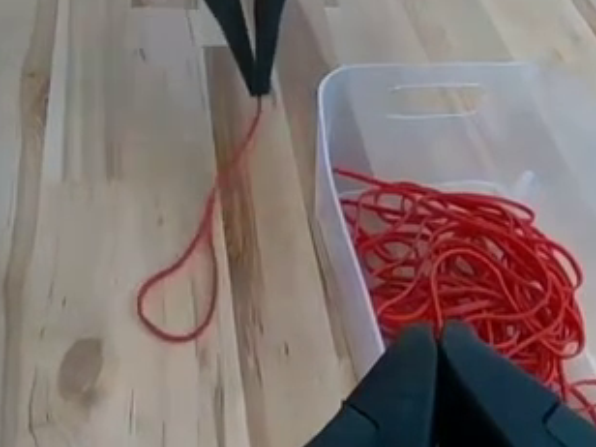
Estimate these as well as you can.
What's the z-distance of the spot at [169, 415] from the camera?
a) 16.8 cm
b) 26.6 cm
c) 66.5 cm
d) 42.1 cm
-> b
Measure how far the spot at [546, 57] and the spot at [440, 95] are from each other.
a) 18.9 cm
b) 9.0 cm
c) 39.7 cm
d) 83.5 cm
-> a
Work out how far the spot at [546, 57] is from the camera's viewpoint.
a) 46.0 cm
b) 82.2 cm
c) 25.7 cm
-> a
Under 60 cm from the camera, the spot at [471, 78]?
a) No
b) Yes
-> b
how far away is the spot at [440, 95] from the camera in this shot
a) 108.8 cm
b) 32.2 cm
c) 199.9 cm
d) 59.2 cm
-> b
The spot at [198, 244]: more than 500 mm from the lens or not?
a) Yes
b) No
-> b
